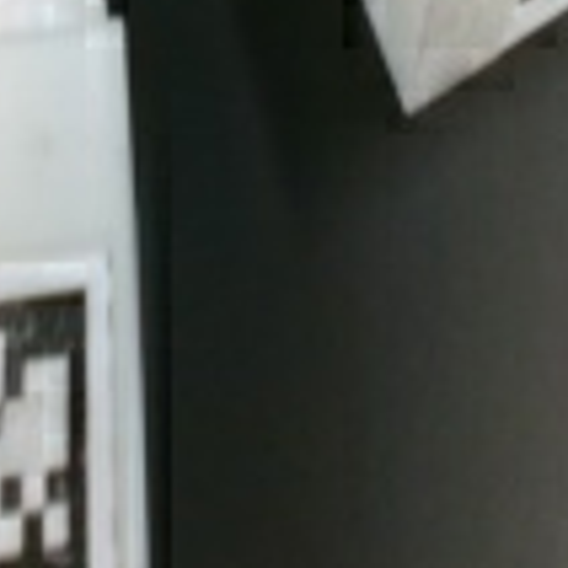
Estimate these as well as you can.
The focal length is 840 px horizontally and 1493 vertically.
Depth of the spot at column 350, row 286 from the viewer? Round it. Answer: 14 cm
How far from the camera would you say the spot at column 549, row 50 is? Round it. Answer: 16 cm
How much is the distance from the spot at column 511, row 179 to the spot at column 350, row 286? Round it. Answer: 3 cm
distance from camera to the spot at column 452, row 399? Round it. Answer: 14 cm
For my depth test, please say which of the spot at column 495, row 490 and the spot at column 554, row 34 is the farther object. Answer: the spot at column 554, row 34
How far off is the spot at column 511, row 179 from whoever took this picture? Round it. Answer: 15 cm
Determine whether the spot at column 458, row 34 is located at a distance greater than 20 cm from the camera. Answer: no
